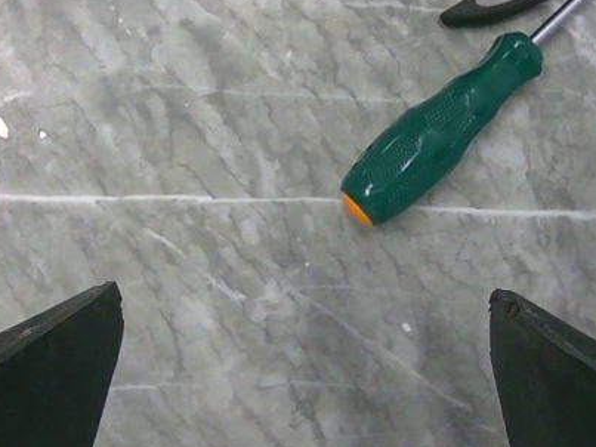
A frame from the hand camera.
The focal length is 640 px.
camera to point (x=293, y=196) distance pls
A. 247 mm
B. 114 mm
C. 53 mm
A.
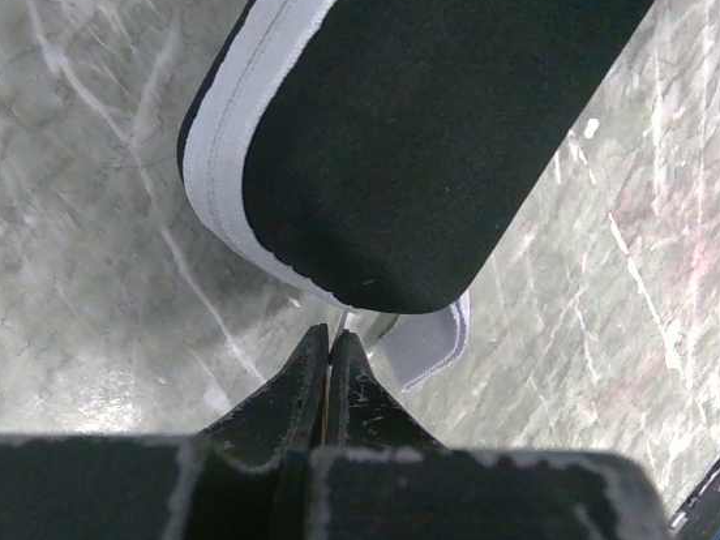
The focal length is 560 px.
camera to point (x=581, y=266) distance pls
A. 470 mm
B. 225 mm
B.
